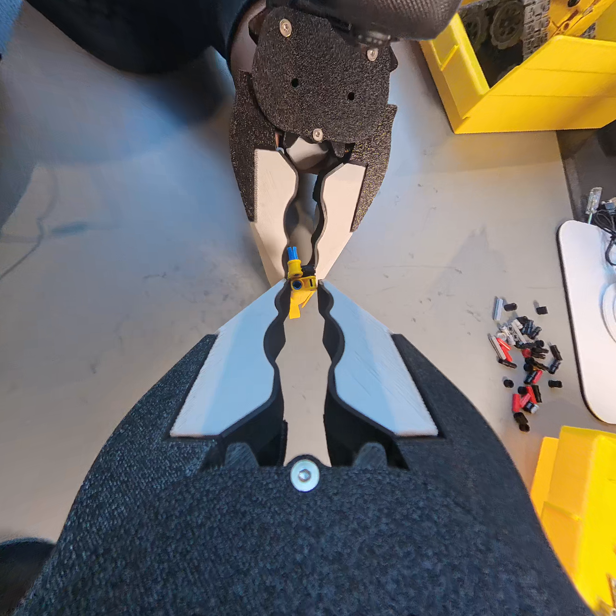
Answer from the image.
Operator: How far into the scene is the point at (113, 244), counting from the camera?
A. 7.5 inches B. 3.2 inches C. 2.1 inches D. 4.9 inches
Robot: A
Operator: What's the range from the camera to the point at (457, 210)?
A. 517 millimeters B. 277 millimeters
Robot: B
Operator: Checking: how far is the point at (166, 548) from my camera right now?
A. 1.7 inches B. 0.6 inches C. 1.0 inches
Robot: A
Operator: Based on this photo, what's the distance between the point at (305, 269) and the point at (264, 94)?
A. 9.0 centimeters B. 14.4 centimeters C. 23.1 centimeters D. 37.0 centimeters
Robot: A
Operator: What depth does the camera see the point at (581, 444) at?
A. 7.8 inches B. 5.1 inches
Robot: A
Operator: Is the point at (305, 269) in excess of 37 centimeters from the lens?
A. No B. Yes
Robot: A
